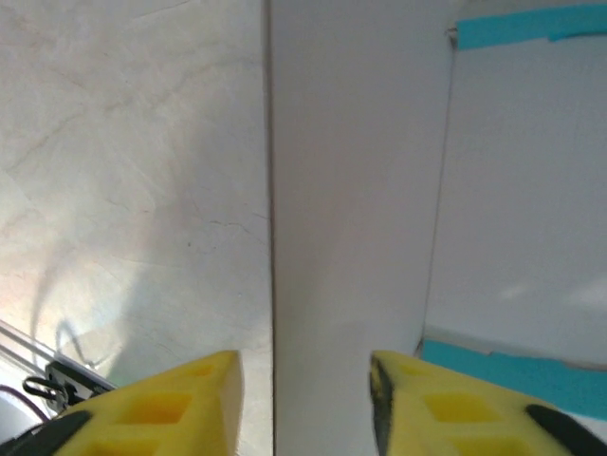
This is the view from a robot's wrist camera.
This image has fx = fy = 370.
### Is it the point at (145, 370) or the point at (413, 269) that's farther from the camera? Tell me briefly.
The point at (145, 370) is further away.

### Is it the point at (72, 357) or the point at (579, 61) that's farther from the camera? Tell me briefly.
The point at (72, 357) is further away.

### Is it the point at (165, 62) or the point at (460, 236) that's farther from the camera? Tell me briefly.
The point at (165, 62) is further away.

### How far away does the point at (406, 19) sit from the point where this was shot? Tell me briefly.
Roughly 214 mm.

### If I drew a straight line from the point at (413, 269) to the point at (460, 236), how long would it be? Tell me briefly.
Straight line: 37 mm.

